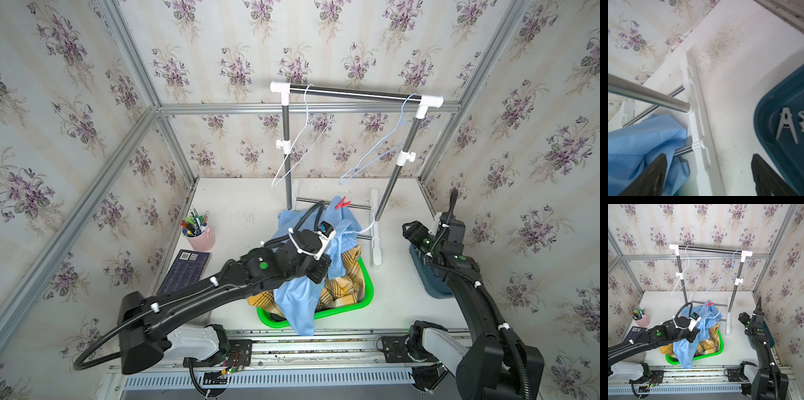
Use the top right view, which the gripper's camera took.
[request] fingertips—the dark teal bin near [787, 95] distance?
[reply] Roughly 7.2 inches.
